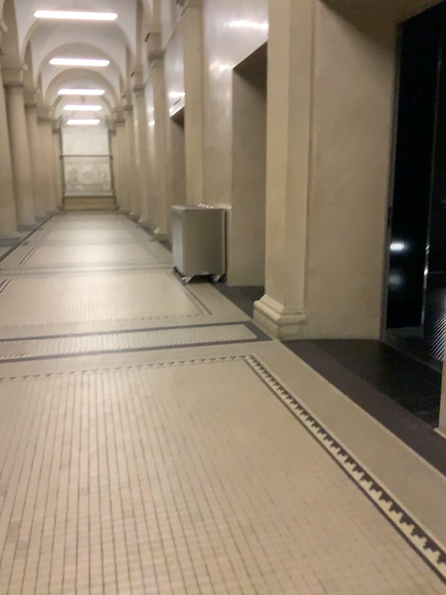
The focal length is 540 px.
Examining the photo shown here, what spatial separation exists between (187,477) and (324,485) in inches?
24.2

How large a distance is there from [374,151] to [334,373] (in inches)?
72.6

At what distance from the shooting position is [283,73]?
4.33 m

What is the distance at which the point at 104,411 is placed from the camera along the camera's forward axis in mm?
3188

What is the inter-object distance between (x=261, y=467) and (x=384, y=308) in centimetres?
244

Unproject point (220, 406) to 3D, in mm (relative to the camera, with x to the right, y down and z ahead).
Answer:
(-13, 661, 3255)

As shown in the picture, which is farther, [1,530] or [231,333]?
[231,333]

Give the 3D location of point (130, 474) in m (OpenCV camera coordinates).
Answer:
(-0.43, 0.82, 2.49)

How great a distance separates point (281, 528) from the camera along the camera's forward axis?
2.10 metres

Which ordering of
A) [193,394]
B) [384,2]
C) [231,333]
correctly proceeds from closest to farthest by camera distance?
[193,394]
[384,2]
[231,333]

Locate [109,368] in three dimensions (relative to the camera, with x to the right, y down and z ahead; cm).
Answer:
(-83, 52, 394)

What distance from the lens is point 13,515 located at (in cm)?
220

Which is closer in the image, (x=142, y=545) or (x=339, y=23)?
(x=142, y=545)

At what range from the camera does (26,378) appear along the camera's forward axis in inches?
148

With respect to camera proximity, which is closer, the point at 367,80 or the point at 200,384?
the point at 200,384

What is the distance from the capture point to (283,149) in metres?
4.41

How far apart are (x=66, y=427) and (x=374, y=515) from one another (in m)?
1.70

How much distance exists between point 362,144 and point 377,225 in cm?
67

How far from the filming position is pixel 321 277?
4550 millimetres

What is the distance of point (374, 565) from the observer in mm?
1901

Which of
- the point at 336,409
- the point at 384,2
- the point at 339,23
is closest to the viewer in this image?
the point at 336,409

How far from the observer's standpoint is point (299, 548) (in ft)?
6.52

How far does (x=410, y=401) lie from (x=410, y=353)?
101 cm
